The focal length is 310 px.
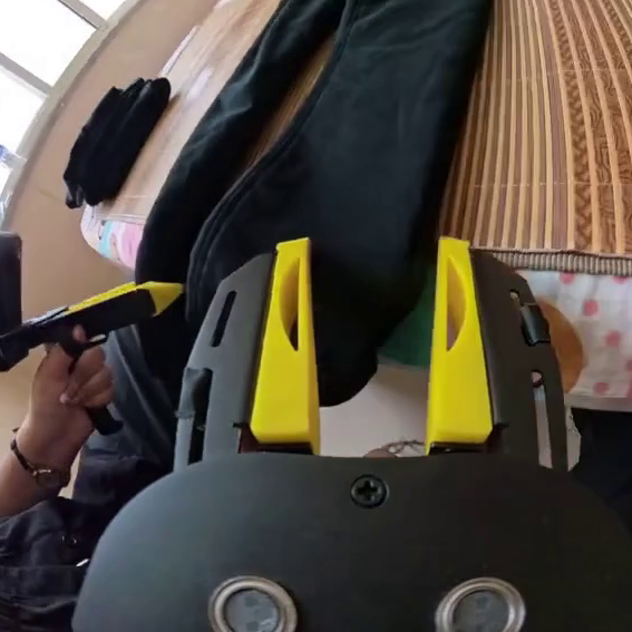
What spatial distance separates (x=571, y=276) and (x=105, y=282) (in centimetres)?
165.6

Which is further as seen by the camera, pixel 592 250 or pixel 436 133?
pixel 436 133

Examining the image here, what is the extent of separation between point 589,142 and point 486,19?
156 millimetres

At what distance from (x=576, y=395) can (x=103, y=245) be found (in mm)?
783

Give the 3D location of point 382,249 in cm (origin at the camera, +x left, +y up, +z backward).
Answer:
(-3.5, 3.5, -15.9)

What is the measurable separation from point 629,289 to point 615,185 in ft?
0.184

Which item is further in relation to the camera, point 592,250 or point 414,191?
point 414,191

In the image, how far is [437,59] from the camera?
6.14 inches

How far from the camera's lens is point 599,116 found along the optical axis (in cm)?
10.4

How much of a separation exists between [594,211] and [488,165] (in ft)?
0.222

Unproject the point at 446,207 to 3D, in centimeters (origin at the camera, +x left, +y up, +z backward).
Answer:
(-7.6, 6.2, -16.3)

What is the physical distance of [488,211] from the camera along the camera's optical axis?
0.146 m

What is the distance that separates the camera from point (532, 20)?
0.128 metres

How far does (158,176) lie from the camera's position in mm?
452

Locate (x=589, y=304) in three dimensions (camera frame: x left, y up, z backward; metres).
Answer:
(-0.129, -0.001, -0.113)

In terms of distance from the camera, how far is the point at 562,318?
0.402 feet

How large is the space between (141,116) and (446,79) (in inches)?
28.21

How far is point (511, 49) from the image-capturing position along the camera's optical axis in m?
0.141

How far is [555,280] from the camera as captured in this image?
123mm

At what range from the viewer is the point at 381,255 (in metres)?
0.158
